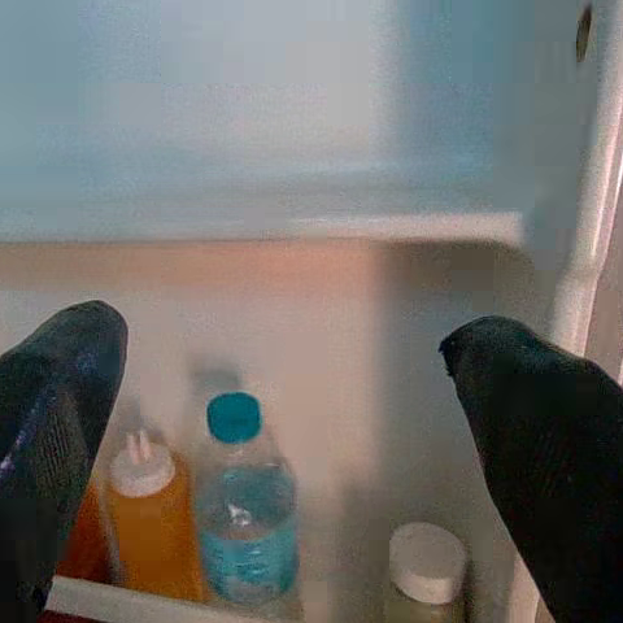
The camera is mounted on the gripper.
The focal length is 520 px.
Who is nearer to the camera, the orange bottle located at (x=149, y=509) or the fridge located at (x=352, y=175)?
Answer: the fridge
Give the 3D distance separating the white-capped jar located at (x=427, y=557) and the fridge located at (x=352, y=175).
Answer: ~18.5 centimetres
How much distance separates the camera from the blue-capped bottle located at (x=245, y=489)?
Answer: ~28.0 centimetres
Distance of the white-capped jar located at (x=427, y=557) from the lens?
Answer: ~25.1 centimetres
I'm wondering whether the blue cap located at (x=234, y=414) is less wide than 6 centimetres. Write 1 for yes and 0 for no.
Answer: 1
